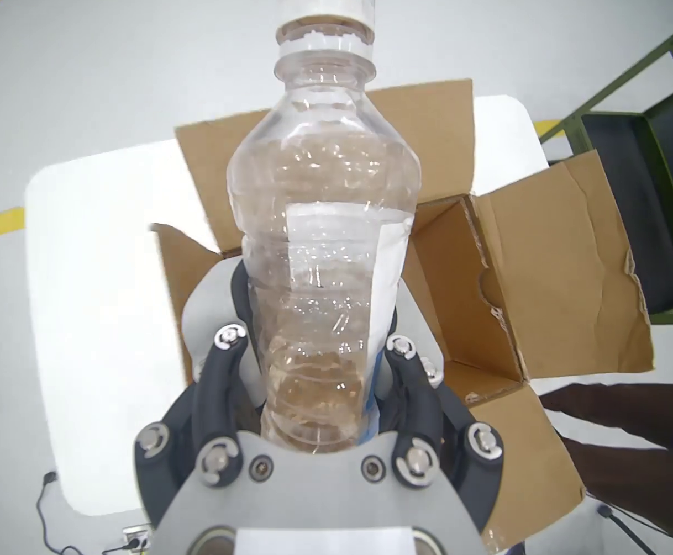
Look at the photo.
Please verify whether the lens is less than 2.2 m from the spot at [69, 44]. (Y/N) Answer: Y.
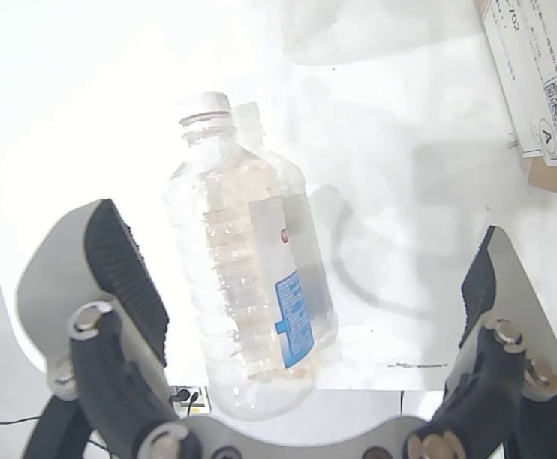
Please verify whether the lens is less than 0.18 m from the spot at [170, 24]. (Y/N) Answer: N.
